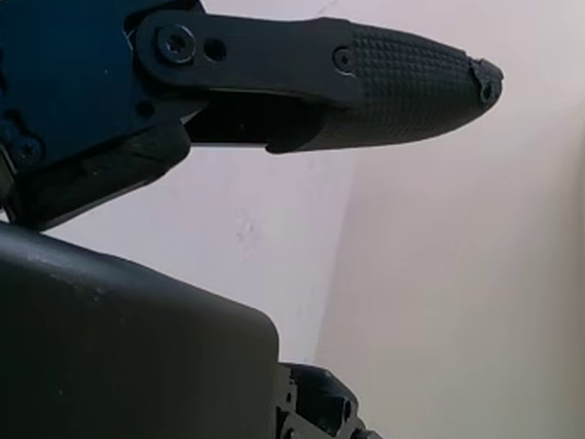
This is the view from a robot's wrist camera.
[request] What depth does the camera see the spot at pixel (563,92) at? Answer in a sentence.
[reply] The photo places the spot at pixel (563,92) at a depth of 67.9 cm.
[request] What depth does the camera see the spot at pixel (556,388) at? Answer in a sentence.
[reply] The photo places the spot at pixel (556,388) at a depth of 57.6 cm.
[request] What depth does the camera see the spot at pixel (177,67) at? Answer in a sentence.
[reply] The photo places the spot at pixel (177,67) at a depth of 8.3 cm.
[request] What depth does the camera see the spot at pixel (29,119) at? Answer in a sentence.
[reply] The photo places the spot at pixel (29,119) at a depth of 7.5 cm.
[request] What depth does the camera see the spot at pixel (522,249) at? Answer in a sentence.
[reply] The photo places the spot at pixel (522,249) at a depth of 62.9 cm.
